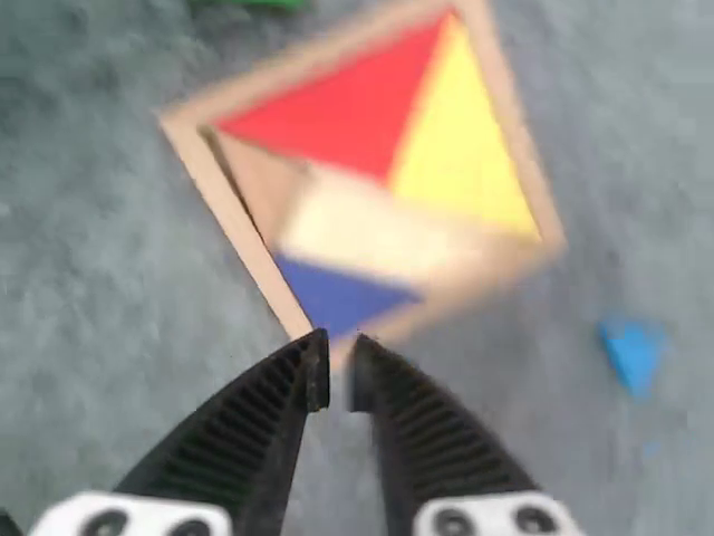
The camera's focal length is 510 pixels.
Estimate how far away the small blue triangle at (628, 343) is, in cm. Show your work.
True size ≈ 2.9 cm
Endpoints: (619, 380), (634, 322)
Size in the image = √((634 − 619)² + (380 − 322)²) = 60 px
Distance = focal length × true size ÷ size in the image = 510 × 2.9 ÷ 60 = 24.6 cm
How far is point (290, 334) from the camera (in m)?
0.209
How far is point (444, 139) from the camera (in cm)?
20.2
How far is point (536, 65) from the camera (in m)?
0.204
